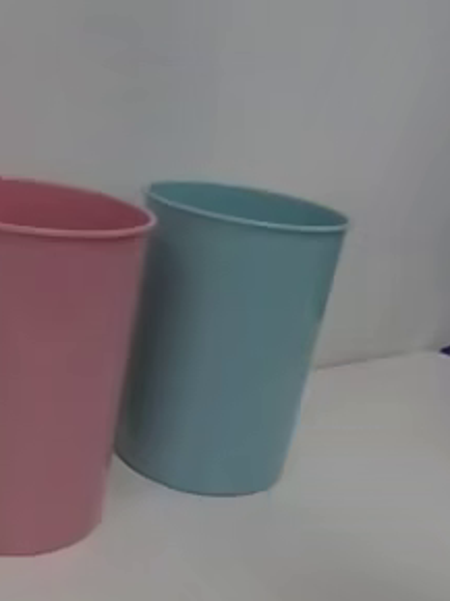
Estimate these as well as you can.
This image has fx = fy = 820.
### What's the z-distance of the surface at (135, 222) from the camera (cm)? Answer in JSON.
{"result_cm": 54.6}

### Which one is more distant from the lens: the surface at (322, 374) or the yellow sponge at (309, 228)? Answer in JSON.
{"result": null}

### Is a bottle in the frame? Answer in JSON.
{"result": false}

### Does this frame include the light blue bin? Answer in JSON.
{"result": true}

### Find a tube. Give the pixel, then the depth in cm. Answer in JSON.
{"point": null, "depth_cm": null}

